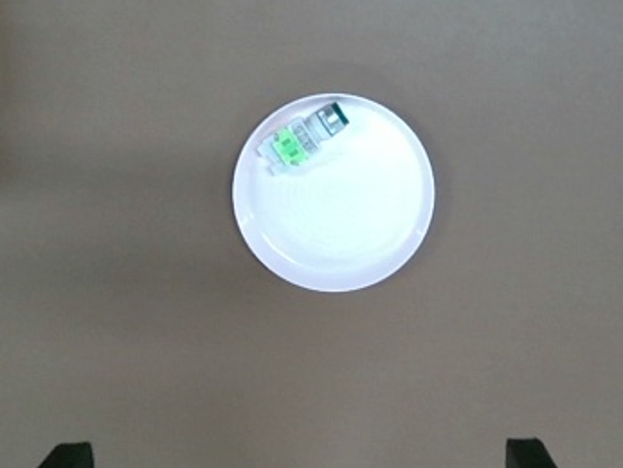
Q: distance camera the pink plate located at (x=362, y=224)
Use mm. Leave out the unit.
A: 656
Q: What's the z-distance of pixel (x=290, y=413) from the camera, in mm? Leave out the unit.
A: 710
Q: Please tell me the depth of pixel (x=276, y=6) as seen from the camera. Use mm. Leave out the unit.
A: 619
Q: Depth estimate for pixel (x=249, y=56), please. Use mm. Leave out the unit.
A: 630
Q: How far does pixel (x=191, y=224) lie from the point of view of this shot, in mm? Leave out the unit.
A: 670
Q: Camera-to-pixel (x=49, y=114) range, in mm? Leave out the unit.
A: 652
